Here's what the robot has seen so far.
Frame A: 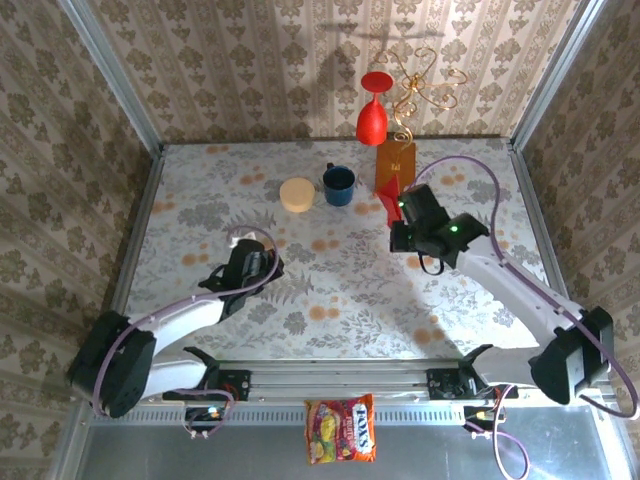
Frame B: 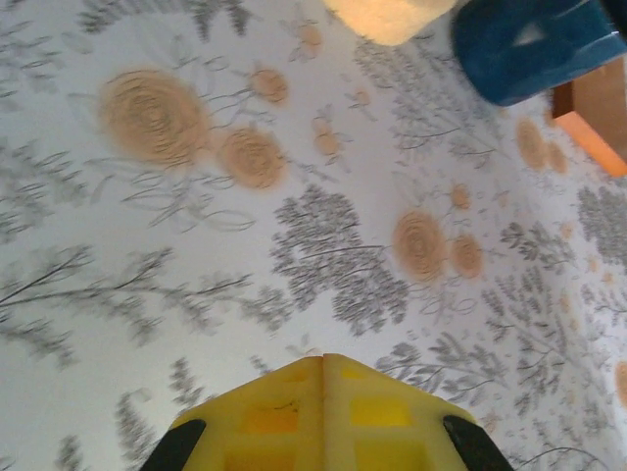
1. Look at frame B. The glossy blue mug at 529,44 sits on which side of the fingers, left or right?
Right
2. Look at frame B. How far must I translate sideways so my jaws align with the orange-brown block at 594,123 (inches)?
10.1 in to the right
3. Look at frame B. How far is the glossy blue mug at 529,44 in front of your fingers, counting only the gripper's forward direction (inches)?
7.8 in
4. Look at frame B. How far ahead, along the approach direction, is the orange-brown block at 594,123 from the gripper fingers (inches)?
11.7 in
